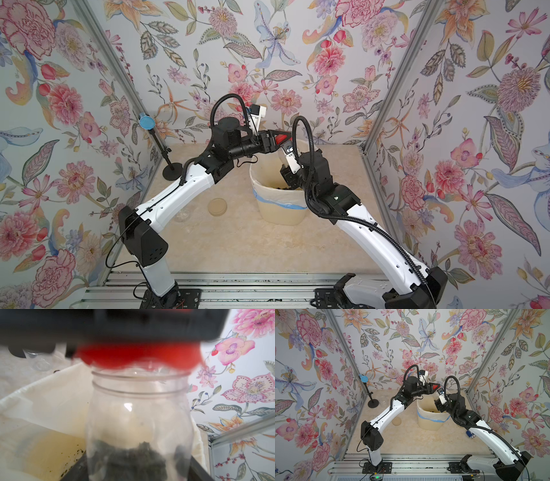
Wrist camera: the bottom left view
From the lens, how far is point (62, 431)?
220 millimetres

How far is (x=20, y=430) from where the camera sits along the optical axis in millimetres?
138

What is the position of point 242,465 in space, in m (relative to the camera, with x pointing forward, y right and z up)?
(0.488, 0.453, -0.283)

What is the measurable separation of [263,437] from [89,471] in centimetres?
69.7

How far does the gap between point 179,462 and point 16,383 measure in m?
0.613

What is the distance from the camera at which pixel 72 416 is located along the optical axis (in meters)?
0.225

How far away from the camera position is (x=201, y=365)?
1.471 ft

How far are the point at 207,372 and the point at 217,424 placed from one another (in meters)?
0.303

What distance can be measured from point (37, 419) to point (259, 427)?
2.473 feet

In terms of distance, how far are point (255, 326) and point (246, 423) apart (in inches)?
15.83

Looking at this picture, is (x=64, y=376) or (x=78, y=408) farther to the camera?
(x=78, y=408)

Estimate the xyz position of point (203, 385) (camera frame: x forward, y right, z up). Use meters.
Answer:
(0.494, 0.296, 0.043)

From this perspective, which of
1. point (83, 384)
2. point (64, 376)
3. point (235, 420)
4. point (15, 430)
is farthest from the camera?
point (235, 420)

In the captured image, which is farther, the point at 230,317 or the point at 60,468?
the point at 230,317

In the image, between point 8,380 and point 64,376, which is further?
point 8,380

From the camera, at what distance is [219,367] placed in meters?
0.429

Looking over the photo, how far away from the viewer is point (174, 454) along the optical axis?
2.42 inches

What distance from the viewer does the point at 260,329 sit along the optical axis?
1.085 ft

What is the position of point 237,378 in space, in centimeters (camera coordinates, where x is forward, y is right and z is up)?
(42.8, 39.2, 6.0)

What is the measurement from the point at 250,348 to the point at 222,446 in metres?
0.479

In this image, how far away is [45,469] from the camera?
24.9 centimetres

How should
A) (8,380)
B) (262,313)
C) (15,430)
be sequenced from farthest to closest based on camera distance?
(8,380)
(262,313)
(15,430)

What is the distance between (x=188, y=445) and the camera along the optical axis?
19.7 centimetres
